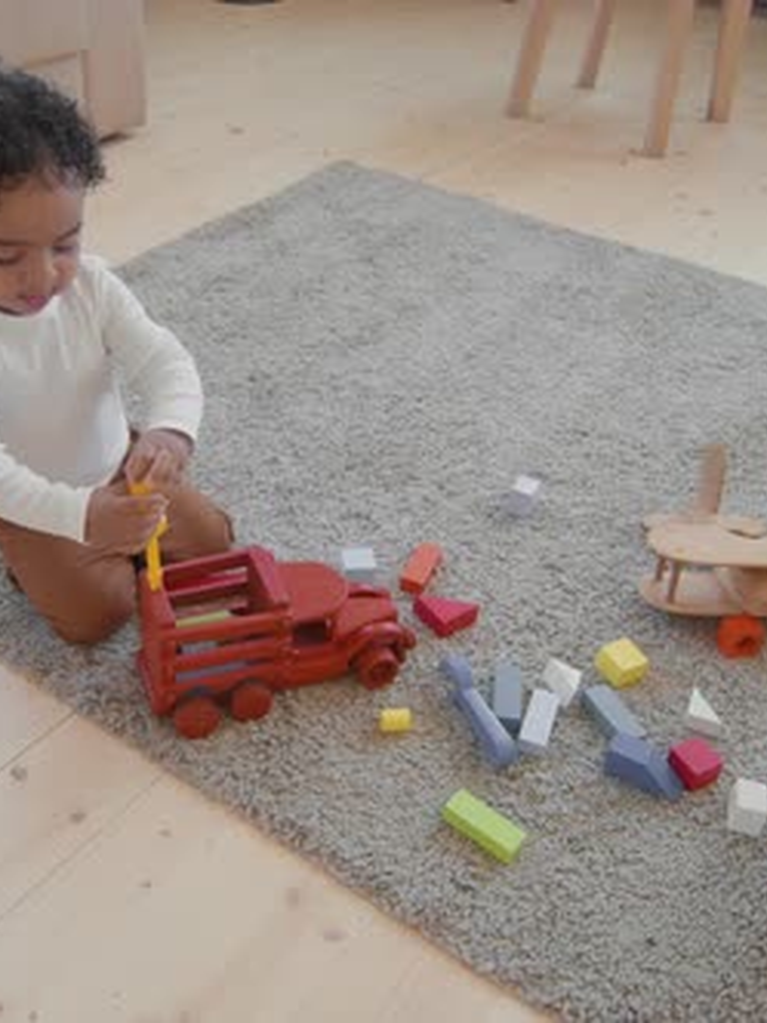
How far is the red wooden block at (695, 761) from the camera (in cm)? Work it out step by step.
Edges: (683, 739), (709, 786)
Real size ≈ 5.2 cm
Size in pixels = √((709 - 683)² + (786 - 739)²) = 54 px
Focal length ≈ 1110 px
Depth = focal length · real size / size in pixels = 1110 · 5.2 / 54 = 106.9 cm
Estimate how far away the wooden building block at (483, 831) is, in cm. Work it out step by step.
Edges: (445, 801), (519, 852)
Real size ≈ 8.2 cm
Size in pixels = √((519 - 445)² + (852 - 801)²) = 90 px
Depth = focal length · real size / size in pixels = 1110 · 8.2 / 90 = 101.1 cm
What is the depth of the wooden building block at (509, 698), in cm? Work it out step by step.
Edges: (511, 664), (511, 734)
Real size ≈ 7.1 cm
Size in pixels = 734 - 664 = 70 px
Depth = focal length · real size / size in pixels = 1110 · 7.1 / 70 = 112.6 cm
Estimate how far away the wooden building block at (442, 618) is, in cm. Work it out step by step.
Edges: (412, 609), (476, 621)
Real size ≈ 7.2 cm
Size in pixels = √((476 - 412)² + (621 - 609)²) = 65 px
Depth = focal length · real size / size in pixels = 1110 · 7.2 / 65 = 123.0 cm
